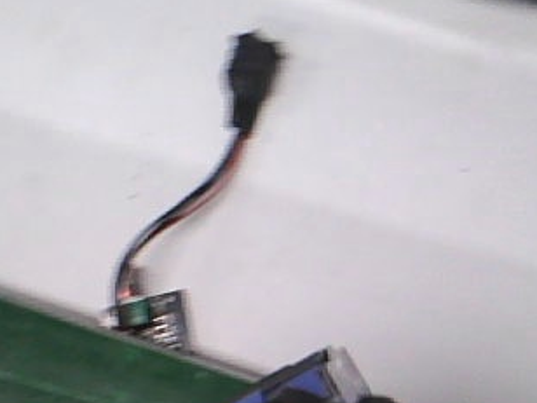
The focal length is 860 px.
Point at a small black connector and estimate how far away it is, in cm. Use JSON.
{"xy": [257, 58], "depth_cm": 35.1}
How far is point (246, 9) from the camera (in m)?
0.370
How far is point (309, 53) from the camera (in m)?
0.362
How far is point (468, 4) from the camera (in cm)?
35.4
